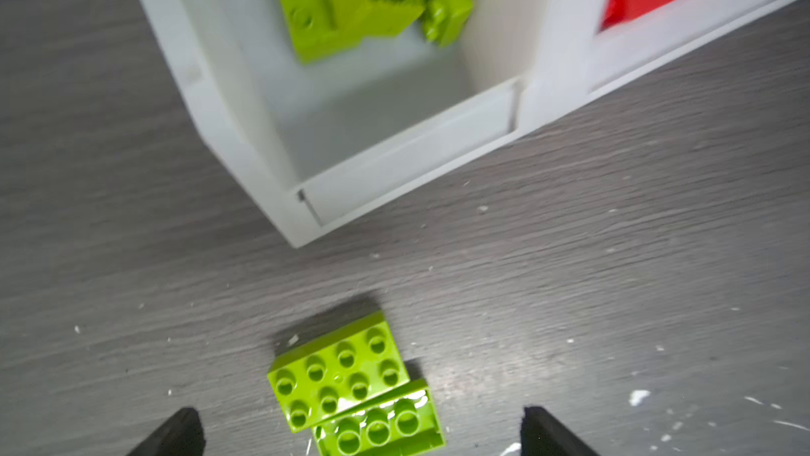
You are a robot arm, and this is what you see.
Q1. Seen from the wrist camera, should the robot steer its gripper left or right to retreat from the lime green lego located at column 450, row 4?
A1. Left

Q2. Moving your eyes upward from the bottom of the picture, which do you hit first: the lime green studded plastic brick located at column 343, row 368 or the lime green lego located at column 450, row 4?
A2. The lime green studded plastic brick

